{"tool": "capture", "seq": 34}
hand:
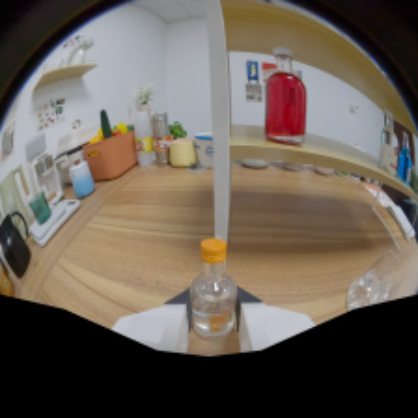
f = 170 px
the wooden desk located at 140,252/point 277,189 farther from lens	point 277,189
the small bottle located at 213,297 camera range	3.7 inches
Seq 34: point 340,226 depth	10.1 inches
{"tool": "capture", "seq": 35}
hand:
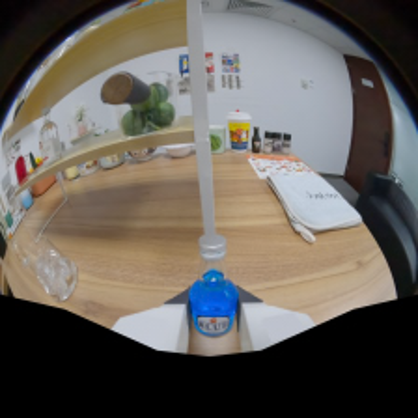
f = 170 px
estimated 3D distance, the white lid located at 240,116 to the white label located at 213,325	22.1 inches
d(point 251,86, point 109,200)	75.0 inches
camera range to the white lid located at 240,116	18.8 inches
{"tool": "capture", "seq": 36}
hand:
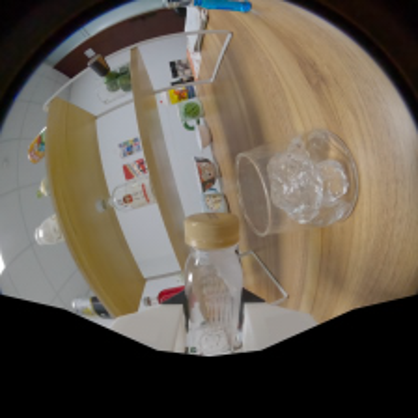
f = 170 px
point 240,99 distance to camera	9.2 inches
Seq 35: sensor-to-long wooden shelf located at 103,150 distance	4.7 inches
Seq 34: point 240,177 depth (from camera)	17.9 inches
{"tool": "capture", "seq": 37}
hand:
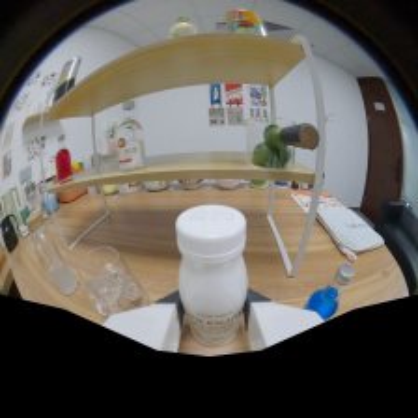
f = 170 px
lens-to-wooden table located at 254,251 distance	11.2 inches
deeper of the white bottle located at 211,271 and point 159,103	point 159,103
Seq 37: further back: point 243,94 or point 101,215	point 243,94
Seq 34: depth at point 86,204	14.7 inches
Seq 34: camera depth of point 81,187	15.4 inches
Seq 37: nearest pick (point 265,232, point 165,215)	point 265,232
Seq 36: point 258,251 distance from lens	15.3 inches
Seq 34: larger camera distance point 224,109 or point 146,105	point 146,105
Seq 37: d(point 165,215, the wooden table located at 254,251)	10.1 inches
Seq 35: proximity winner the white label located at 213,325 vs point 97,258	the white label located at 213,325
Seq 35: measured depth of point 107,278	7.1 inches
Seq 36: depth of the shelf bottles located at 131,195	7.3 inches
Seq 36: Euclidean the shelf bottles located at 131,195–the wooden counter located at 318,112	8.6 inches
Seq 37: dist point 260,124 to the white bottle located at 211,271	5.9 inches
